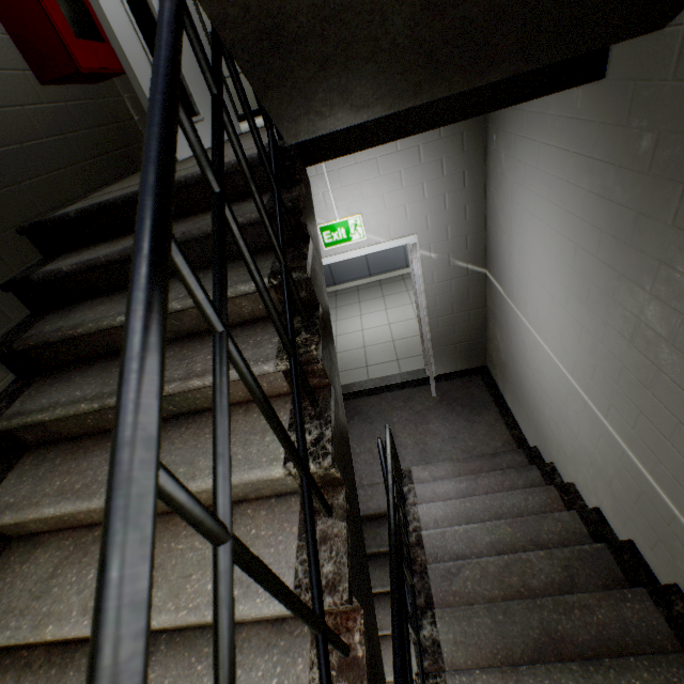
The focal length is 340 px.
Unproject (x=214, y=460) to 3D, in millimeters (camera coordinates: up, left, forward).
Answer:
(-190, 205, 549)

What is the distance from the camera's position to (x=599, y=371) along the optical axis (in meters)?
2.20

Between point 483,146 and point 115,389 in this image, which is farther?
point 483,146

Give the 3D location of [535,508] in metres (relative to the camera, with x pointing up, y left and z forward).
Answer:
(-1.38, -1.61, 2.84)

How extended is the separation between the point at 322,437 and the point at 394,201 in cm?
301

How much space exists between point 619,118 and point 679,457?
1.66m

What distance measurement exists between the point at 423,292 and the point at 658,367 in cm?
259

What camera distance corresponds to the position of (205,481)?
1090 millimetres

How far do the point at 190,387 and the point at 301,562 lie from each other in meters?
0.69

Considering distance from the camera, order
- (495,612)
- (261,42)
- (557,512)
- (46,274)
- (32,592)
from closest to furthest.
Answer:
1. (261,42)
2. (32,592)
3. (46,274)
4. (495,612)
5. (557,512)

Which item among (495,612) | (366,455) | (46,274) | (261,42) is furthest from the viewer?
(366,455)

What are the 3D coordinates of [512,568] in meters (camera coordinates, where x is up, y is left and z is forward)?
(-1.51, -1.14, 2.29)

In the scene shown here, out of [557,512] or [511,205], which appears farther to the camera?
[511,205]

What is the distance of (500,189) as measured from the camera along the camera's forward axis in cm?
308

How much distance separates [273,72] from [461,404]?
4.20 metres

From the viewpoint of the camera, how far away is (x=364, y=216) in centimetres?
357

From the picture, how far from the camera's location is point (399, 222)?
11.9 feet

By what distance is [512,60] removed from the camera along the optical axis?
49.8 inches

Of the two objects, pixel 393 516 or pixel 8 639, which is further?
pixel 393 516

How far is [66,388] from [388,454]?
1.97m

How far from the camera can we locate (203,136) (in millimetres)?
2572

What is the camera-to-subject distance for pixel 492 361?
4562 millimetres

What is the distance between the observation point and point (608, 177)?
174 centimetres
